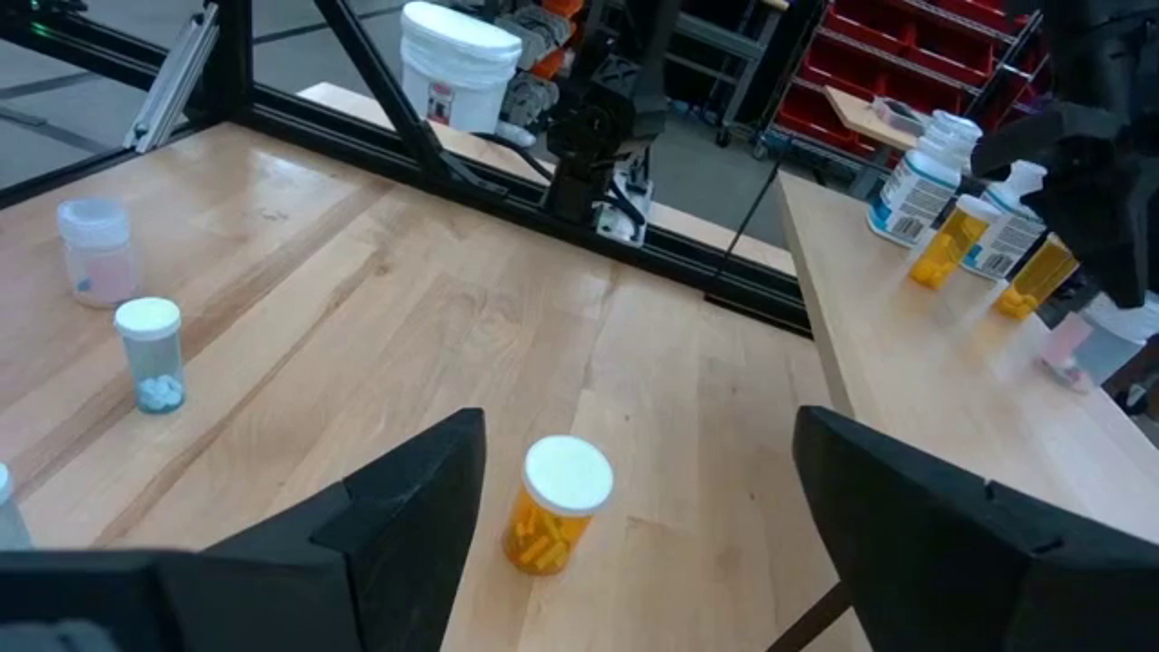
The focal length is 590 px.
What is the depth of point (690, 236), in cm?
69.4
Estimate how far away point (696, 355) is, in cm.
51.7
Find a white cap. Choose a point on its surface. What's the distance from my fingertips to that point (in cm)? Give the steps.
Where the fingertips would meet: at (638, 429), depth ≈ 10.9 cm
White cap: at (569, 479), depth ≈ 28.3 cm
Ahead = object depth − fingertip depth = 28.3 − 10.9 = 17.4 cm
Right of the fingertips ≈ -1.6 cm
Down from the fingertips ≈ 5.4 cm
Distance = √(ahead² + right² + down²) = √(17.4² + (-1.6)² + 5.4²) = 18.3 cm
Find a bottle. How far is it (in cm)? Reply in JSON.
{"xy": [975, 216], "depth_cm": 37.3}
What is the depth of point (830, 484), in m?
0.09
